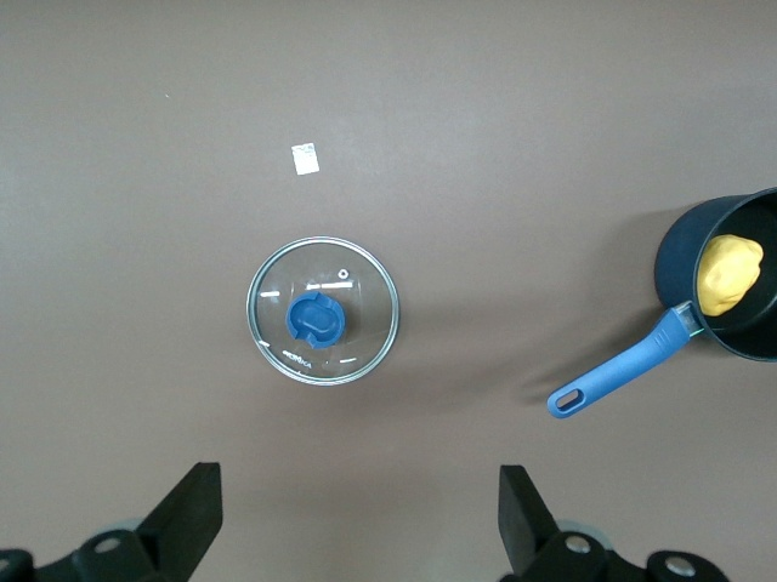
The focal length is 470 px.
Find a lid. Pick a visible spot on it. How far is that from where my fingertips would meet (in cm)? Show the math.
Where the fingertips would meet: at (362, 473), depth: about 16.4 cm
Lid: at (323, 312), depth: about 49.3 cm
Forward = object depth - fingertip depth = 49.3 - 16.4 = 32.9 cm
Right of the fingertips: about -6.2 cm
Down from the fingertips: about -4.6 cm
Distance = sqrt(forward^2 + right^2 + down^2) = sqrt(32.9^2 + (-6.2)^2 + (-4.6)^2) = 33.8 cm
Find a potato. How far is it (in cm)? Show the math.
Position in the image: (730, 275)
Opposite edges: (717, 316), (737, 237)
Size in pixels = sqrt((737 - 717)^2 + (316 - 237)^2) = 81 px
Physical size: about 8.5 cm
Depth = focal length * physical size / size in pixels = 470 * 8.5 / 81 = 49.3 cm
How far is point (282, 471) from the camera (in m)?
0.575
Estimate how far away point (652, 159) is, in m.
0.511
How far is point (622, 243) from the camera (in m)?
0.526
